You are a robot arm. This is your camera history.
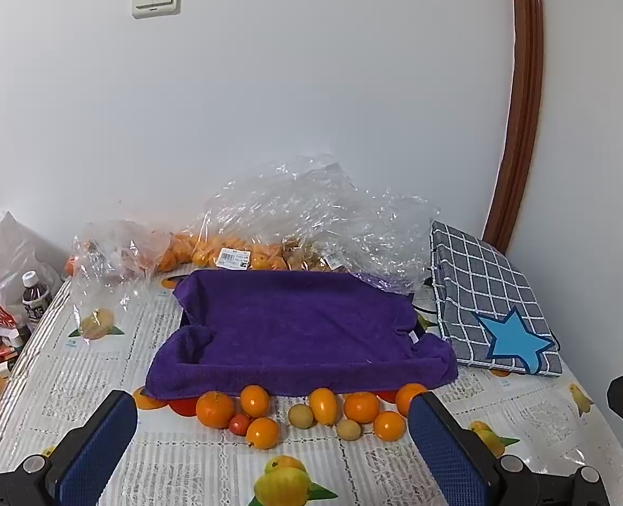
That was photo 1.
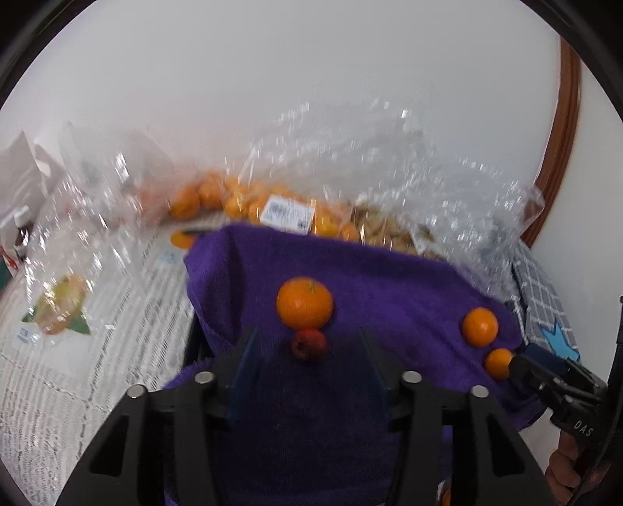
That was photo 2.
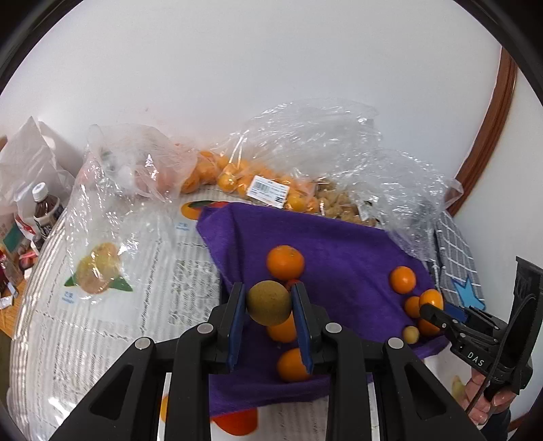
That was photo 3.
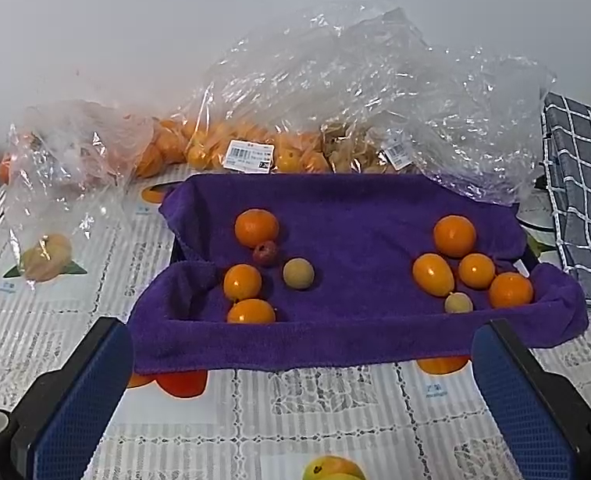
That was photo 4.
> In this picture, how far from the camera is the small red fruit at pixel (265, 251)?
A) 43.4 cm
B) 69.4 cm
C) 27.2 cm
A) 43.4 cm
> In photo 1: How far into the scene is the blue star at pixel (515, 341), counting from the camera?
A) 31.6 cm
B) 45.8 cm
B) 45.8 cm
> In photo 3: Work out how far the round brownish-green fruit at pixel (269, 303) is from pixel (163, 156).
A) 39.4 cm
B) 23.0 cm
B) 23.0 cm
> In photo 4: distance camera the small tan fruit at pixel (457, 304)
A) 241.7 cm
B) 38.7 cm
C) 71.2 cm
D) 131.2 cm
B) 38.7 cm
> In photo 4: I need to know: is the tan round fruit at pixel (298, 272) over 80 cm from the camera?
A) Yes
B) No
B) No
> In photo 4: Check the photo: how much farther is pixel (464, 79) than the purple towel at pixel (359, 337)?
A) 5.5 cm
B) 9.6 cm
B) 9.6 cm
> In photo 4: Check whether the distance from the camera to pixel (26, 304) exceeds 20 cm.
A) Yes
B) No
A) Yes
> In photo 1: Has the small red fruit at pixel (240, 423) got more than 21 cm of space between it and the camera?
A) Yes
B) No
A) Yes
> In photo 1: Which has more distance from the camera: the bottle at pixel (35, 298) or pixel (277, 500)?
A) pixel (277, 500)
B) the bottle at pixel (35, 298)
B) the bottle at pixel (35, 298)
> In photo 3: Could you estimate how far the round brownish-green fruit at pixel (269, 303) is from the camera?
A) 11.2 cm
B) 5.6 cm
A) 11.2 cm
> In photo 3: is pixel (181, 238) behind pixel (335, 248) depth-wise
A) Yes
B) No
B) No
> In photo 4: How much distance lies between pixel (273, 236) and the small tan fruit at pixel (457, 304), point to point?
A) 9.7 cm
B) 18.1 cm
B) 18.1 cm
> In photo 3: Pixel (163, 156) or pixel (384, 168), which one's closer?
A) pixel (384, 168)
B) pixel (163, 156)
B) pixel (163, 156)
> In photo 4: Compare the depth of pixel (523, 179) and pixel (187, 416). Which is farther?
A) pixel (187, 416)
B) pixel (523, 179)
B) pixel (523, 179)
